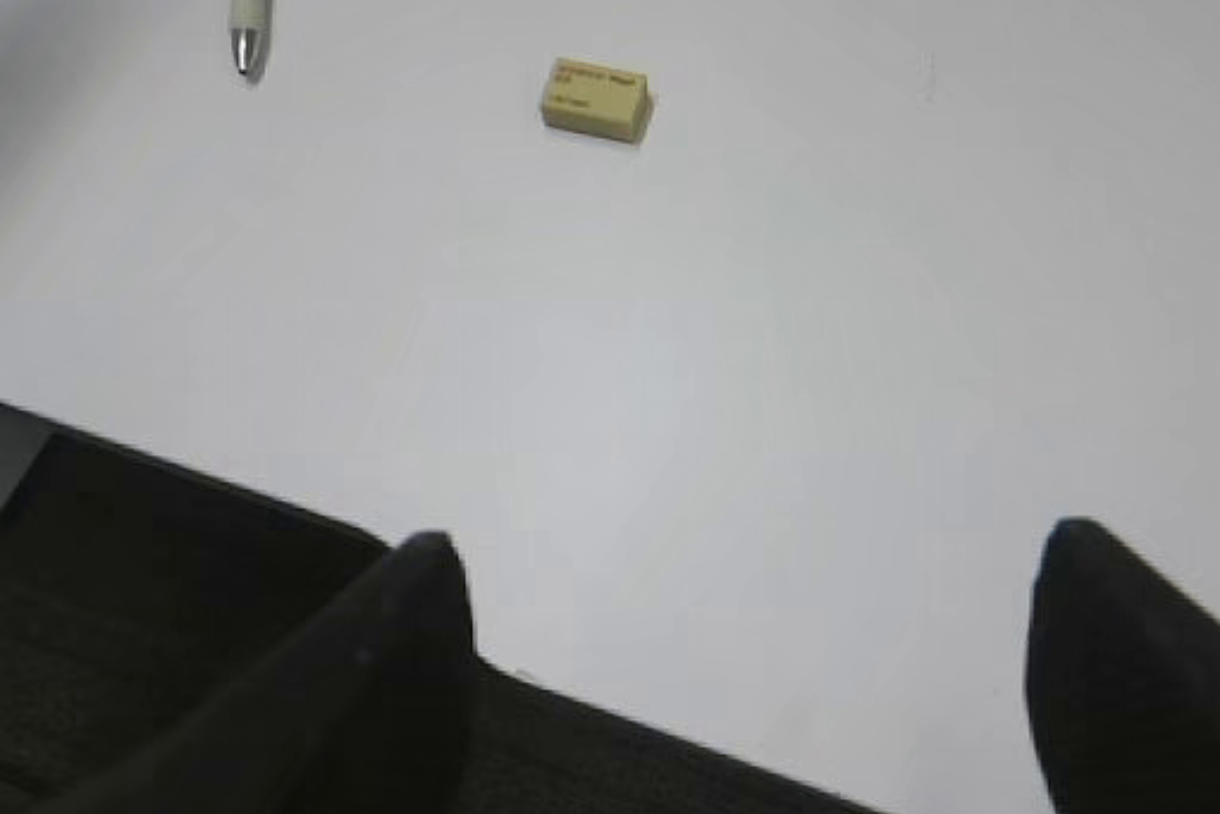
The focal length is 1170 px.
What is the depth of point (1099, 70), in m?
0.399
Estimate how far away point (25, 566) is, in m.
0.993
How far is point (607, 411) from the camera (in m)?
0.345
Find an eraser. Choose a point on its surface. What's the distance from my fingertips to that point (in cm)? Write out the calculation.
Where the fingertips would meet: at (757, 617), depth ≈ 12.1 cm
Eraser: at (590, 99), depth ≈ 38.1 cm
Ahead = object depth − fingertip depth = 38.1 − 12.1 = 26.0 cm
Right of the fingertips ≈ -5.7 cm
Down from the fingertips ≈ -11.4 cm
Straight-line distance = √(ahead² + right² + down²) = √(26.0² + (-5.7)² + (-11.4)²) = 29.0 cm
